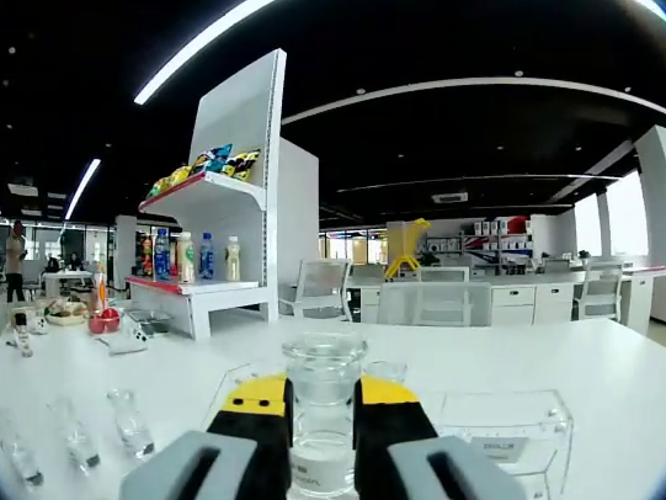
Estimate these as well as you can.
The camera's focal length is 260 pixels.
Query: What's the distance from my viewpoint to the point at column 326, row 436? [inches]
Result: Around 3.9 inches
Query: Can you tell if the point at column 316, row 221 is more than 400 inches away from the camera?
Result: No
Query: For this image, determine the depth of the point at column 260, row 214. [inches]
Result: Around 39.2 inches
